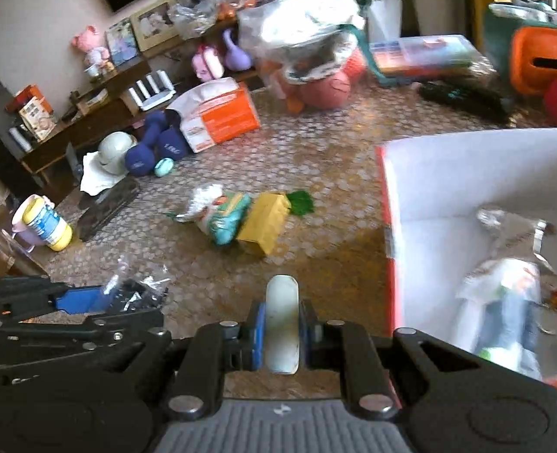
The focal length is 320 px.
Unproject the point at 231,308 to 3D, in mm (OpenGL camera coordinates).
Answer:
(-52, -91, -349)

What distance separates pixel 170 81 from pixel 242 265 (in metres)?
1.898

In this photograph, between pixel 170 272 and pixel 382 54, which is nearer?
pixel 170 272

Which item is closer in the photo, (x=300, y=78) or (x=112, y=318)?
(x=112, y=318)

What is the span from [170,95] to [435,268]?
6.278ft

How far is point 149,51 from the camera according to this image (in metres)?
1.695

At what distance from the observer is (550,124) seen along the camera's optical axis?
0.350 meters

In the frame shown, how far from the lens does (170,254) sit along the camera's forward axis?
1.438 feet

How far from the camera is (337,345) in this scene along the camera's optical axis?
0.296 feet

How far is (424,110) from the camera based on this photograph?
46.3 cm

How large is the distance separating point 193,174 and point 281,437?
0.538 m

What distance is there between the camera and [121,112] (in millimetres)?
1781

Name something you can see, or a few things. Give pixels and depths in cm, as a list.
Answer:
- yellow carton [265,225]: 36.7 cm
- counter [328,219]: 38.5 cm
- pale case [282,314]: 12.7 cm

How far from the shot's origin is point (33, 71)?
69.11 inches

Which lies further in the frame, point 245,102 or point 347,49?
point 245,102

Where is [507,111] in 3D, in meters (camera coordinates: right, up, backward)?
(0.337, 0.171, -0.371)

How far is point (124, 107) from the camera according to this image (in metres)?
1.758

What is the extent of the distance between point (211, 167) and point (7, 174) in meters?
2.776
